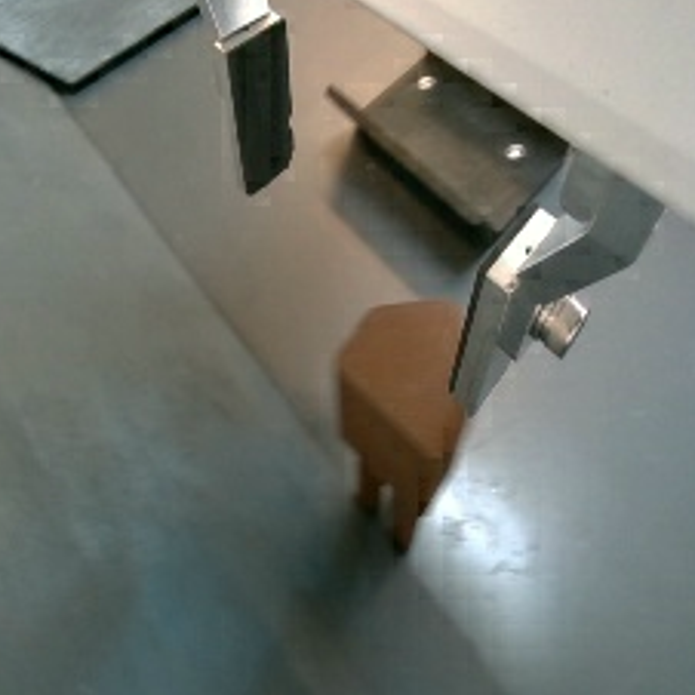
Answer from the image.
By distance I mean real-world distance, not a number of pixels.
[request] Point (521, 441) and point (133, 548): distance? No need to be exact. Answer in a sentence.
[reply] Measured point to point, point (521, 441) and point (133, 548) are 18 cm apart.
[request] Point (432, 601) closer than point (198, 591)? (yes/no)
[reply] No
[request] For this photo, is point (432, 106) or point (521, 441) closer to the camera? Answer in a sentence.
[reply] In the comparison between point (432, 106) and point (521, 441), the closer to the camera is point (521, 441).
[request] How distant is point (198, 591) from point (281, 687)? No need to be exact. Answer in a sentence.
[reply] In the real scene, point (281, 687) and point (198, 591) are separated by 3 cm, point to point.
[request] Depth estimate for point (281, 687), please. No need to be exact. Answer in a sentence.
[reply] In this image, the depth of point (281, 687) is roughly 14 cm.
